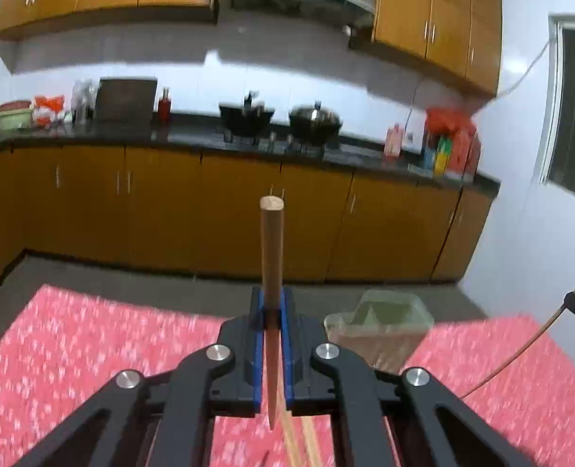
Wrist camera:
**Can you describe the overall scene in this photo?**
A robot gripper with dark fingers and blue edges is above a red surface with a white pattern, with a brown stick upright between its fingers. Behind it is a kitchen with brown cabinets and a dark countertop holding pans, bottles and other items. A pale greenish open container sits on the red surface.

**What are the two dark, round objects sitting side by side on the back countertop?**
Dark pans or pots

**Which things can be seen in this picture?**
A gripper, an upright brown stick, a red patterned surface, a pale greenish container, a thin stick, brown cabinets, a dark countertop, dark pans and bottles.

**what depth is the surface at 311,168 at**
142 cm

